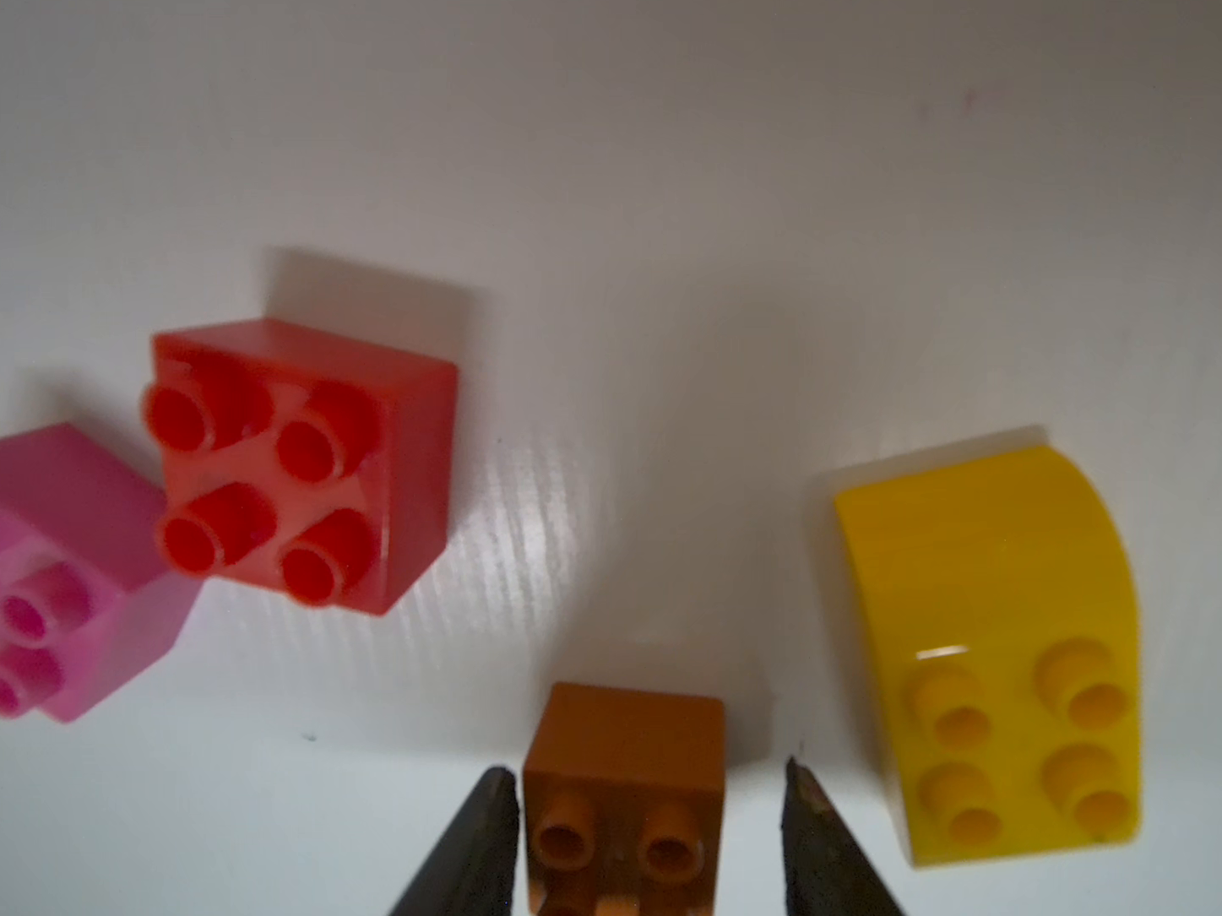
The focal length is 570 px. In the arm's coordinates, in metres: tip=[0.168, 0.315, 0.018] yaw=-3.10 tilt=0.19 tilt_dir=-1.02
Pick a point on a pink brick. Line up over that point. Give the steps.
Pink brick: at (36, 583)
Spot straight below the gripper: (646, 811)
Error right in the picture ≈ -0.084 m
Error up in the picture ≈ 0.041 m
Picture right, in the arm's axes = (cos(yaw), sin(yaw)) = (cos(-3.10), sin(-3.10)) = (-0.999, -0.042)
Picture up, in the arm's axes = (-sin(yaw), cos(yaw)) = (0.042, -0.999)
Move = error right · picture right + error up · picture up = -0.084 · (-0.999, -0.042) + 0.041 · (0.042, -0.999) = (0.086, -0.037) m
New position = tip + move = (0.168, 0.315) + (0.086, -0.037) = (0.254, 0.278) m
Distance to move = √(0.086² + (-0.037)²) = 0.094 m
Lined up before moving (within 0.02 m)? 0.094 ≥ 0.02, so no
